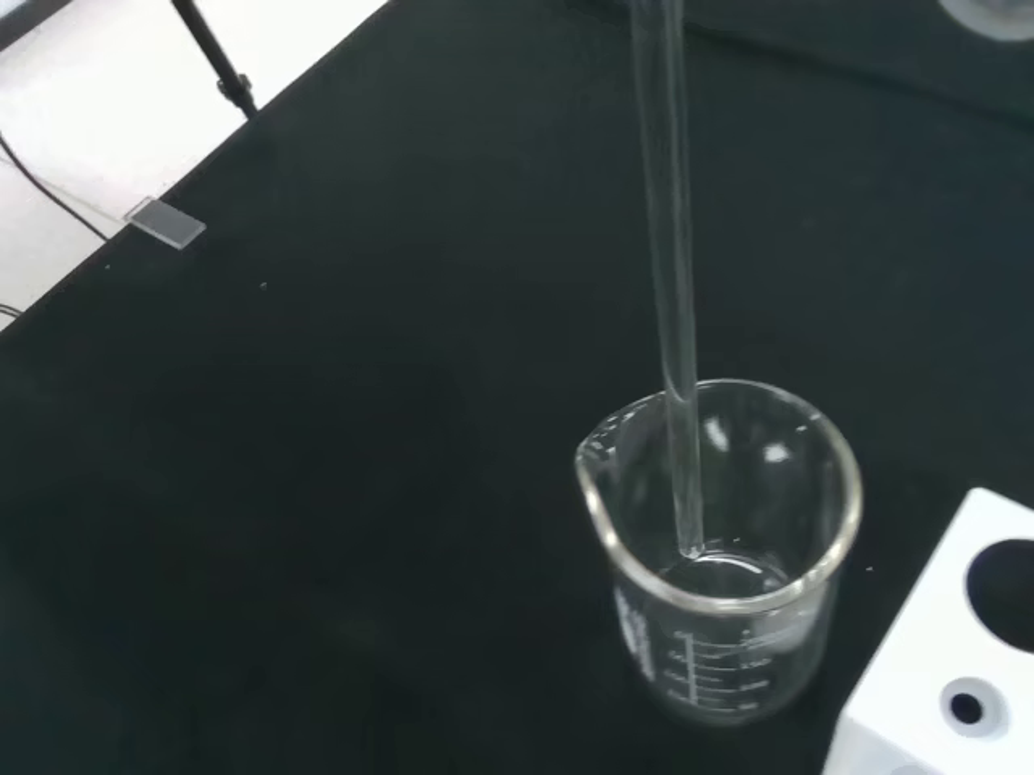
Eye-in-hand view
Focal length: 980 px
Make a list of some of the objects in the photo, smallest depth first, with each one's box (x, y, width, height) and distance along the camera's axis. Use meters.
- white rack with holes: [824, 489, 210, 286], 0.222 m
- glass beaker: [575, 379, 286, 346], 0.248 m
- black metal stand: [171, 0, 86, 118], 1.132 m

